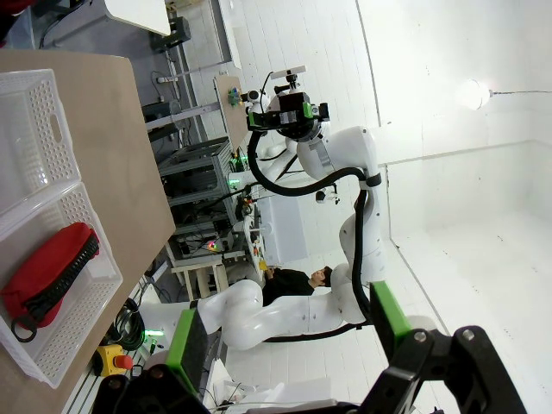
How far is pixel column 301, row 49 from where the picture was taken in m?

3.68 meters

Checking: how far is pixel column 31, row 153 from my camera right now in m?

0.42 meters

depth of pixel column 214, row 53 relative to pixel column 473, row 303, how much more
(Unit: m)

0.99 meters

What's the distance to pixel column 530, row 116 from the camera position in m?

3.52 meters

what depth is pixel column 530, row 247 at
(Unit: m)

3.20 meters

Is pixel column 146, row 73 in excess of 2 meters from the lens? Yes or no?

Yes

